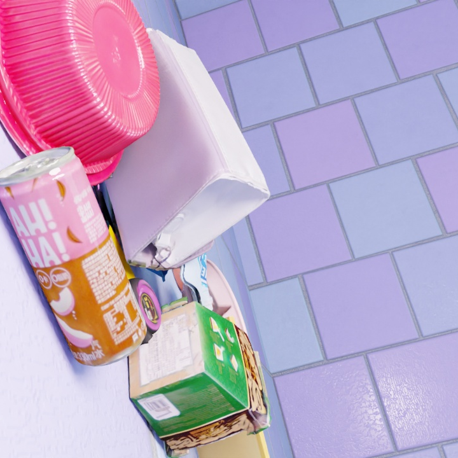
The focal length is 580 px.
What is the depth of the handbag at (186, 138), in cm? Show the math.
Endpoints: (159, 30), (159, 270)
True size ~ 24.2 cm
Size in pixels = 270 - 30 = 240 px
Distance = focal length * true size / size in pixels = 580 * 24.2 / 240 = 58.5 cm
